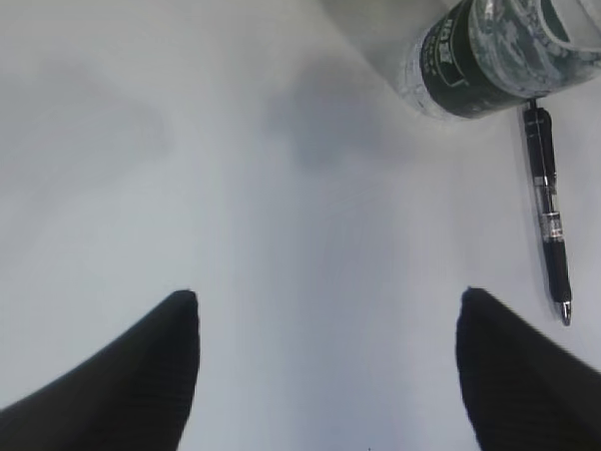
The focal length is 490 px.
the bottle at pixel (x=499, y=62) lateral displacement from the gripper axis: Right: 0.069 metres
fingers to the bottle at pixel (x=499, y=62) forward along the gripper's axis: 0.103 metres
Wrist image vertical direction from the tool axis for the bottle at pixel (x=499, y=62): Up
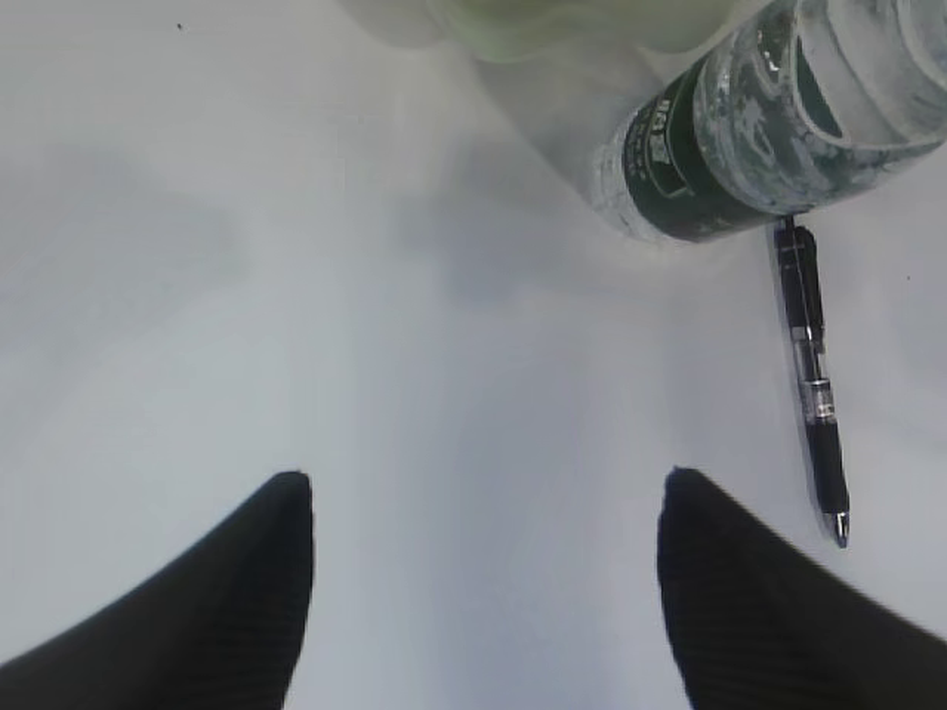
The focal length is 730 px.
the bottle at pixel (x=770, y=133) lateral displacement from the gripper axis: Right: 0.072 metres
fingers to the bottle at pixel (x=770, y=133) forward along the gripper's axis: 0.090 metres
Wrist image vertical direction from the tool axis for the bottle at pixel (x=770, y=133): Up
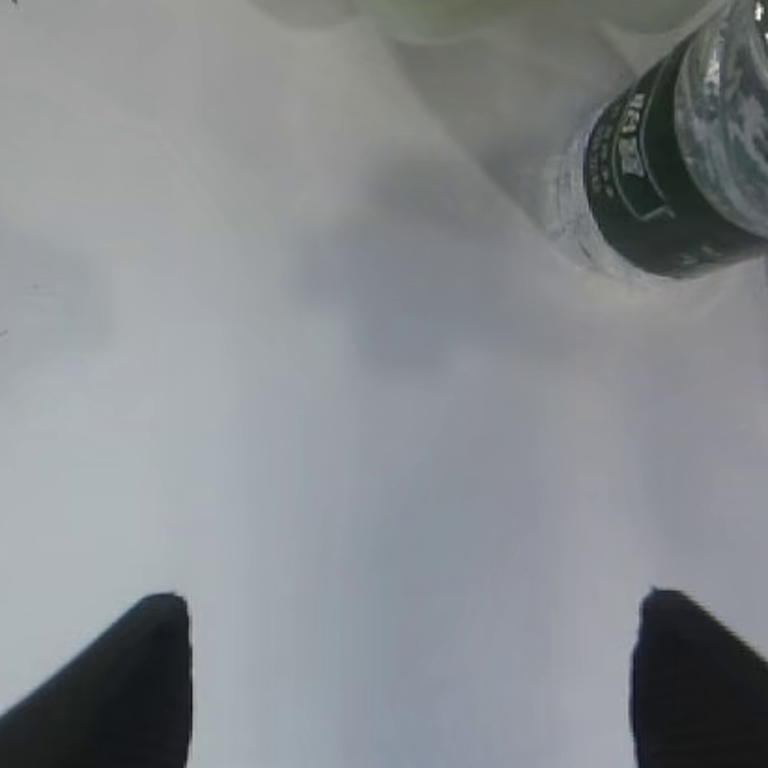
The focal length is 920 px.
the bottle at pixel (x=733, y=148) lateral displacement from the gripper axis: Right: 0.067 metres
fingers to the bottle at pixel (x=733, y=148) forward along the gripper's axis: 0.100 metres
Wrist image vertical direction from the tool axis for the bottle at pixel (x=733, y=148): Up
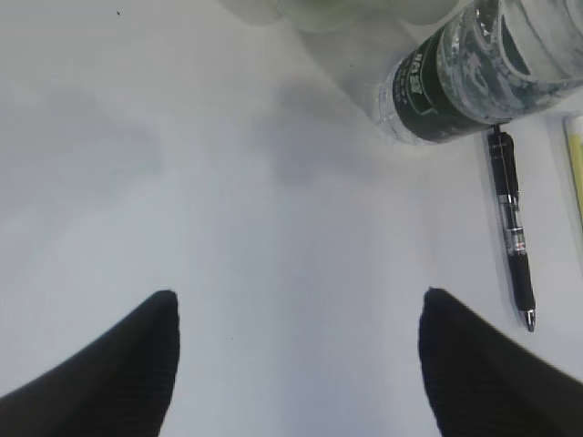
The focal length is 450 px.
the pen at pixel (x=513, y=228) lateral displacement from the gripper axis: Right: 0.146 metres
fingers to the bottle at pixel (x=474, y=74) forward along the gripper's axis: 0.097 metres
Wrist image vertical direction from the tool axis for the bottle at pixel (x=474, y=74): Up
